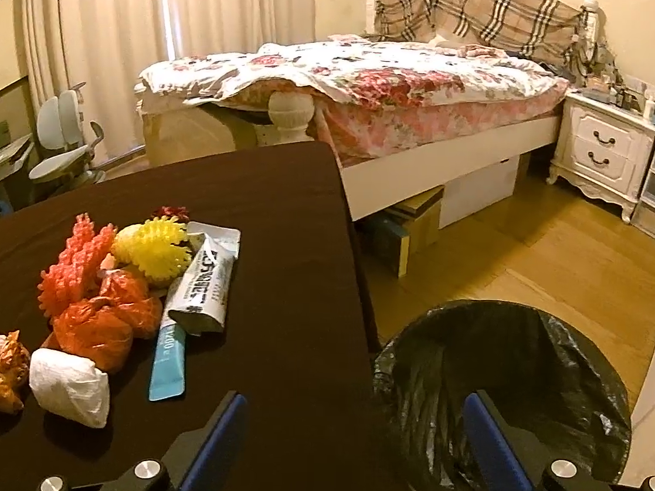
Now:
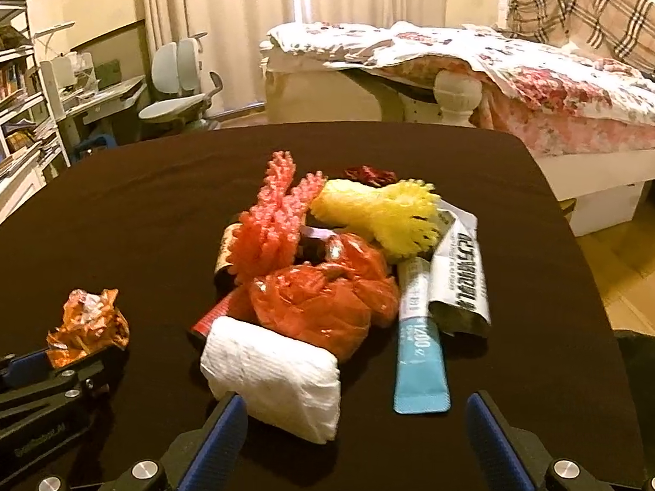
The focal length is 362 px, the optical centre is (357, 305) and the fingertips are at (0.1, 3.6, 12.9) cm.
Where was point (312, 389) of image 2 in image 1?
[74, 385]
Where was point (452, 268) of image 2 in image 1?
[192, 281]
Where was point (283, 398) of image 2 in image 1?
[62, 395]
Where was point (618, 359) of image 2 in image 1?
[350, 334]
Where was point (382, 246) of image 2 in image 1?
[145, 274]
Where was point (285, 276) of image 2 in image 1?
[67, 311]
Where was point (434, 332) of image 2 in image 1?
[180, 335]
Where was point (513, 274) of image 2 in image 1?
[273, 274]
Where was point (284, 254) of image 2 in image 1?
[74, 295]
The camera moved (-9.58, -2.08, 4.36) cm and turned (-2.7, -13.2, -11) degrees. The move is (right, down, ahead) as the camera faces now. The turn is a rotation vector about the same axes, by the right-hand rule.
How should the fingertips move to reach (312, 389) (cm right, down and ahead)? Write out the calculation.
Match in image 1: (74, 385)
Lens distortion: too large to triangulate
Depth ≈ 12.3 cm
Right of the camera = (x − centre x) × depth / focal length = (312 − 357) × 12.3 / 362 = -1.5 cm
Down from the camera = (y − centre y) × depth / focal length = (389 − 305) × 12.3 / 362 = 2.9 cm
Offset = (right, down, depth) − fingertips = (-1.5, 2.9, 12.3) − (0.1, 3.6, 12.9) = (-1.6, -0.7, -0.6) cm
Would the fingertips close on that exact spot? yes
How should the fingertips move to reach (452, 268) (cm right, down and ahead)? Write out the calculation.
Match in image 1: (192, 281)
Lens distortion: too large to triangulate
Depth ≈ 18.0 cm
Right of the camera ≈ 4.9 cm
Down from the camera ≈ -1.9 cm
Offset = (right, down, depth) − fingertips = (4.9, -1.9, 18.0) − (0.1, 3.6, 12.9) = (4.8, -5.5, 5.1) cm
Would the fingertips close on that exact spot? no
